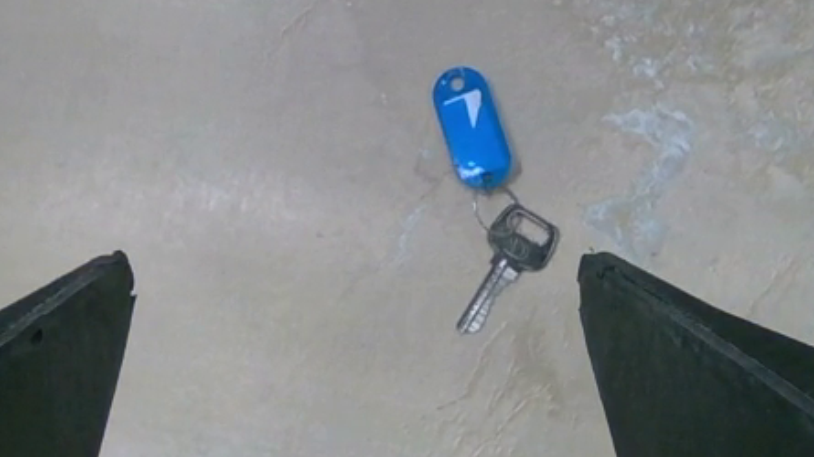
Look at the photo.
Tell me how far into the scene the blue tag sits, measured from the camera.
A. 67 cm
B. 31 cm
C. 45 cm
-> B
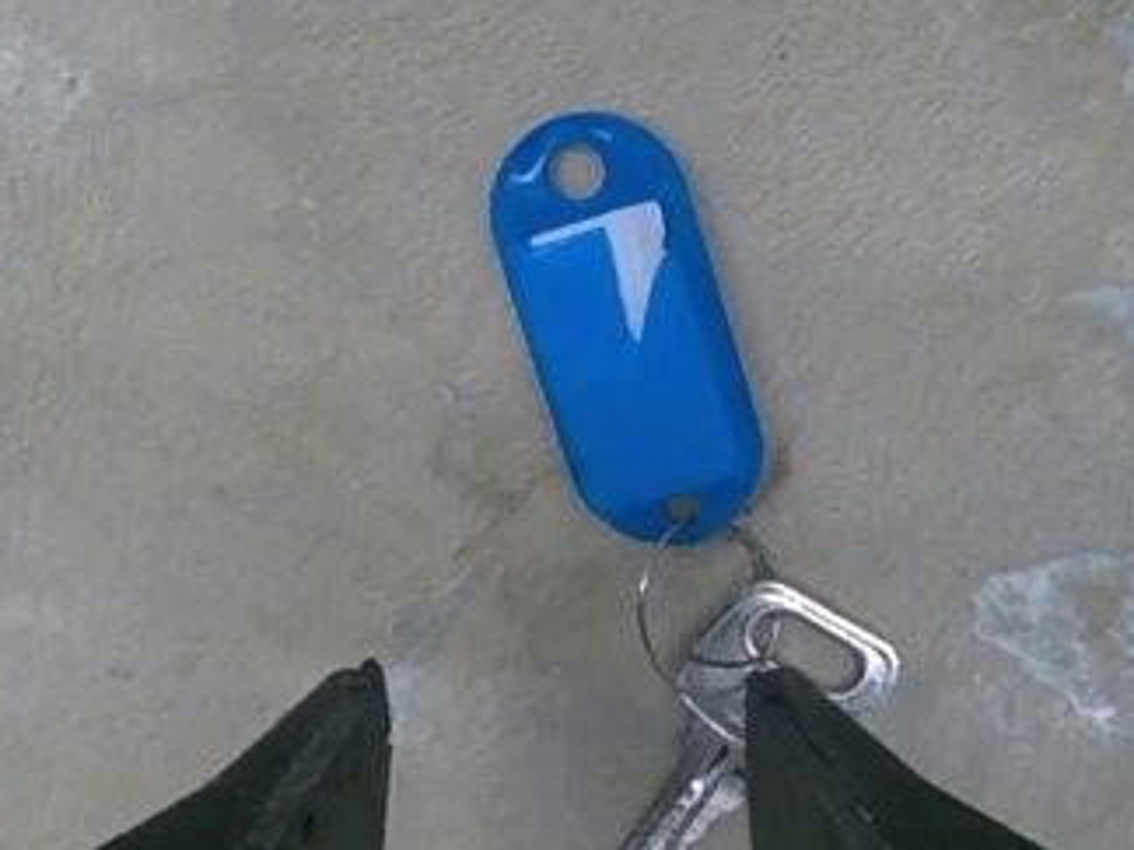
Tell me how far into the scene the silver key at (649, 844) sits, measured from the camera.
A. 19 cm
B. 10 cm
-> A
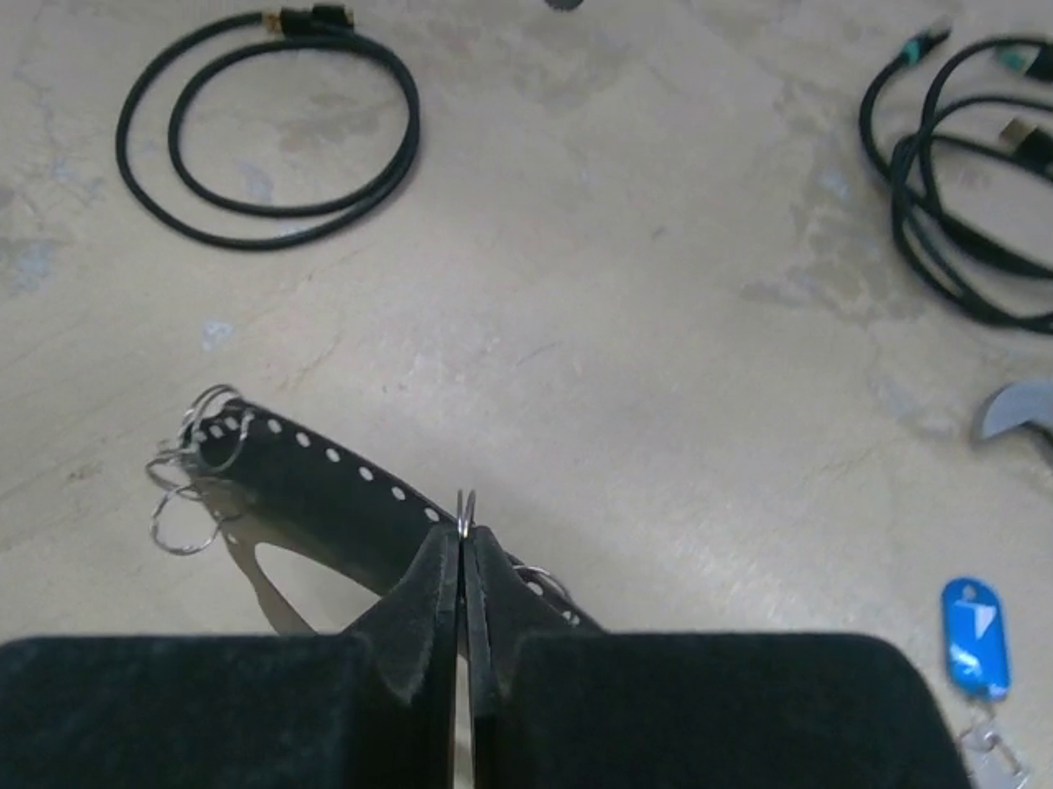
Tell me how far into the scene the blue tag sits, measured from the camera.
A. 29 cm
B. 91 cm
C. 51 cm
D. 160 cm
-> A
